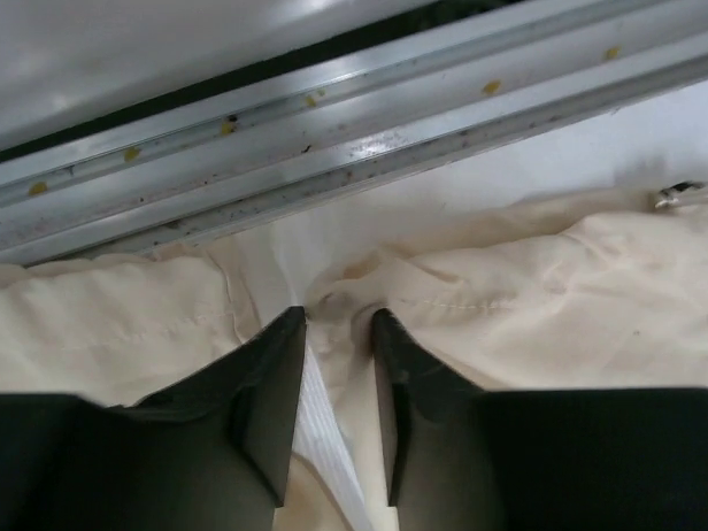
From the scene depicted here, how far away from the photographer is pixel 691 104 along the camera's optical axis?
19.2 centimetres

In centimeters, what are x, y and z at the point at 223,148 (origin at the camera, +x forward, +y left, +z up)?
(19.0, 5.5, 4.9)

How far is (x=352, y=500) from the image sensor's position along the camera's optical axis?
0.209 m

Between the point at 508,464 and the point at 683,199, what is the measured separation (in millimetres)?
192

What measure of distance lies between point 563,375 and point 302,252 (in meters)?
0.125

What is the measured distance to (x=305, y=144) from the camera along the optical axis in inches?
7.54

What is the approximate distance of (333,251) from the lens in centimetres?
19.6

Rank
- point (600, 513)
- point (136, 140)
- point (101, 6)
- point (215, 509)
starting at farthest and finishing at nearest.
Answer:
point (136, 140) → point (101, 6) → point (215, 509) → point (600, 513)

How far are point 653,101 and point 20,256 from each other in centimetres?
28.2

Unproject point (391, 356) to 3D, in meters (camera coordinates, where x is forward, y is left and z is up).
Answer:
(0.103, -0.009, -0.021)

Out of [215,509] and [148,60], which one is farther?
[148,60]

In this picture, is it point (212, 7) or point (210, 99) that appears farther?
point (210, 99)

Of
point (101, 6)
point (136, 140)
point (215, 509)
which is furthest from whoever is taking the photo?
point (136, 140)

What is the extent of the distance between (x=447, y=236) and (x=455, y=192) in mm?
20

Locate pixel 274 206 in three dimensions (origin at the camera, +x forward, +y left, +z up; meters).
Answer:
(0.198, 0.035, 0.026)

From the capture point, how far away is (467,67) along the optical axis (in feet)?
0.618

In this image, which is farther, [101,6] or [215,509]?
[101,6]

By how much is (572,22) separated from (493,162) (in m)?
0.067

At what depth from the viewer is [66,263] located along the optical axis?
17.0 centimetres

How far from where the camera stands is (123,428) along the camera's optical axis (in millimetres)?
39

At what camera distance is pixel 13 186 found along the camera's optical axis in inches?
7.51

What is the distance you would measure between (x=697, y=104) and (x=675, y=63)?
20 millimetres

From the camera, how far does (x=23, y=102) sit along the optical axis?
0.179 metres
